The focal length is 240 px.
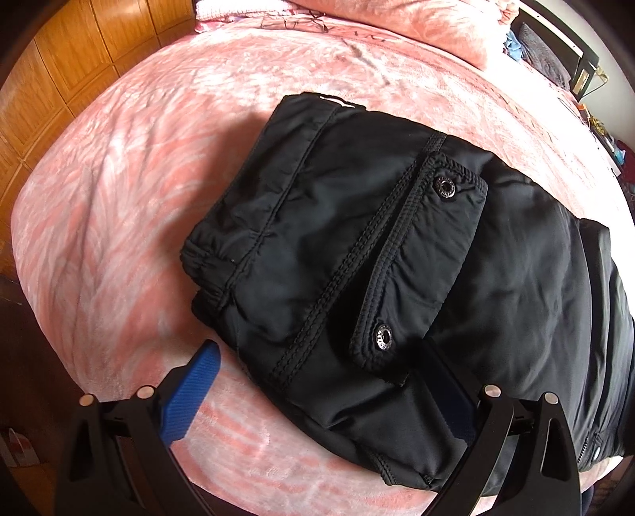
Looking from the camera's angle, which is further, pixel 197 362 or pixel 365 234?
pixel 365 234

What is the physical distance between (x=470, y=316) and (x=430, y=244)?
4.0 cm

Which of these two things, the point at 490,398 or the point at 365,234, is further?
the point at 365,234

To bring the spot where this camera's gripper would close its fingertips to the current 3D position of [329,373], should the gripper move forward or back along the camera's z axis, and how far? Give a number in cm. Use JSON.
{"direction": "back", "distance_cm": 3.4}

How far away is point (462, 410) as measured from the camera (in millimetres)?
61

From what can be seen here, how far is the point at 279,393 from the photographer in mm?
99

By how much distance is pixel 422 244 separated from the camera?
0.338 ft

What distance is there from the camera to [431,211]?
0.105m

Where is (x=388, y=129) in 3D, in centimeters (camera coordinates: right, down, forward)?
(4.1, -8.0, 11.9)

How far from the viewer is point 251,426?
0.103m

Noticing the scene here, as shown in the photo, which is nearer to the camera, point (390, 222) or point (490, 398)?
point (490, 398)

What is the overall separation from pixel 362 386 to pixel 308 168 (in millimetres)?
106

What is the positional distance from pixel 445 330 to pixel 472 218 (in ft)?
0.191

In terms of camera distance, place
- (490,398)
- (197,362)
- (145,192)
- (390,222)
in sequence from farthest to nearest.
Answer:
(145,192), (390,222), (197,362), (490,398)

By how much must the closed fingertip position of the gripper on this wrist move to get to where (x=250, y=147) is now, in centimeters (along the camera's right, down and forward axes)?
(-5.0, -12.7, 3.3)

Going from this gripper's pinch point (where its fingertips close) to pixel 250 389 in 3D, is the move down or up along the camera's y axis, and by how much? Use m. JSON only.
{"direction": "down", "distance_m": 0.026}

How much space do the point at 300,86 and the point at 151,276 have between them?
22.0 cm

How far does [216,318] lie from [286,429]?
0.066 metres

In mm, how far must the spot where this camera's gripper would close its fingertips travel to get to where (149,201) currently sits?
152

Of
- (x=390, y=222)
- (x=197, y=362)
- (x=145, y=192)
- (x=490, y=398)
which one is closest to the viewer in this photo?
(x=490, y=398)

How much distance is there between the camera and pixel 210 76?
0.208m

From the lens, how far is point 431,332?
0.324 ft

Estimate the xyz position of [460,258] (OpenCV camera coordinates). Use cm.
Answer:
(6.8, -0.5, 10.1)

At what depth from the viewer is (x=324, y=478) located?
93 mm

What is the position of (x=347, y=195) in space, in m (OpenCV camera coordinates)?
(0.014, -0.035, 0.112)

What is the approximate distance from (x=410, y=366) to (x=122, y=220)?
212 millimetres

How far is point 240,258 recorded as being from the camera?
10.4 centimetres
